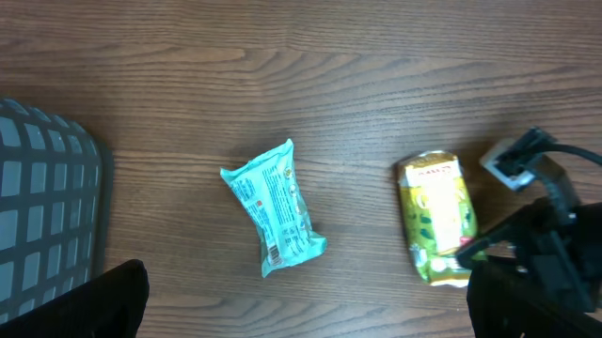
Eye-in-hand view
depth to the surface at (125, 314) = 8.5 centimeters
range the surface at (125, 314) to the surface at (286, 140) = 27.2 centimeters
the surface at (140, 49)/the surface at (501, 304) farther from lens = the surface at (140, 49)
closer: the surface at (433, 79) or the surface at (552, 161) = the surface at (552, 161)
